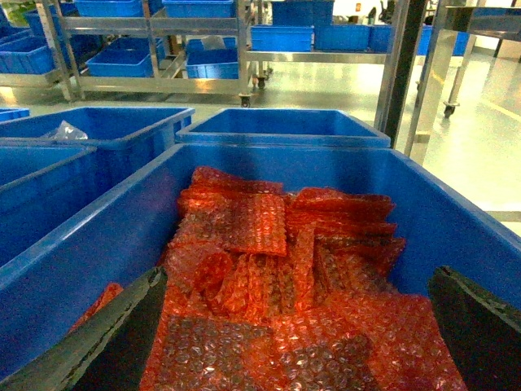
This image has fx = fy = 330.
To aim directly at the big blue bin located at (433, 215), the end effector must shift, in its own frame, down.
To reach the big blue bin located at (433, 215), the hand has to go right.
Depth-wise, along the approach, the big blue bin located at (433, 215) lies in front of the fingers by 23 centimeters.
